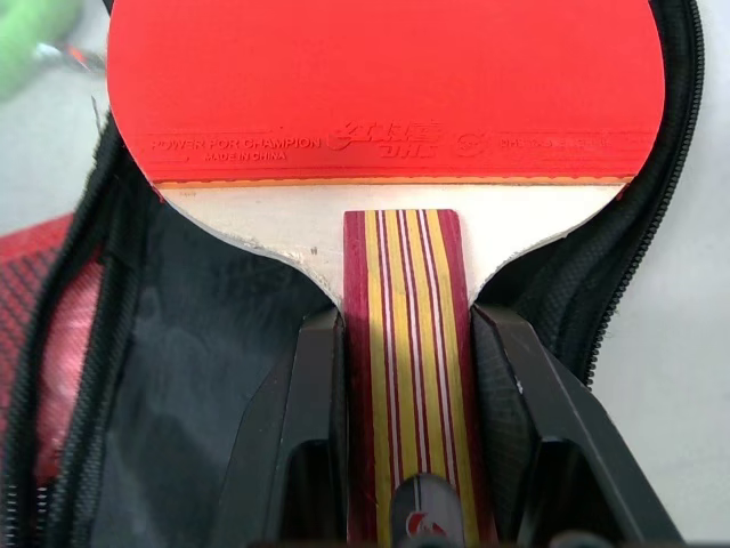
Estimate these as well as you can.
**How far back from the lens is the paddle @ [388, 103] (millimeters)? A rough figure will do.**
Roughly 108mm

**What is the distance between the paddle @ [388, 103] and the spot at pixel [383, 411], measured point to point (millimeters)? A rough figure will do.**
Roughly 72mm

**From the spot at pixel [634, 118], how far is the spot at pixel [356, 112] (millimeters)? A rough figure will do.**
Roughly 68mm

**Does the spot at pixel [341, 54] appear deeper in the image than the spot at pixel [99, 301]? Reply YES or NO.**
NO

